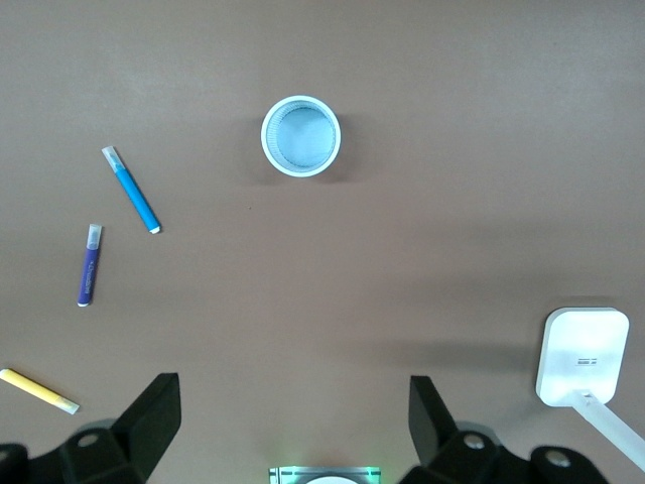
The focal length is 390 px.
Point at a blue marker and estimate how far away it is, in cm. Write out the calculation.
Location: (153, 226)
Edges: (106, 147), (157, 232)
Span in pixels = sqrt((157 - 106)^2 + (232 - 147)^2) = 99 px
Physical span: about 13.5 cm
Distance = focal length * physical span / span in pixels = 390 * 13.5 / 99 = 53.2 cm
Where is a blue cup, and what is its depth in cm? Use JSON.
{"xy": [300, 128], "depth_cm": 52.9}
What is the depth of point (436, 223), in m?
0.56
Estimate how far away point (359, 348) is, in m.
0.62
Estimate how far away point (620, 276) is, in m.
0.58
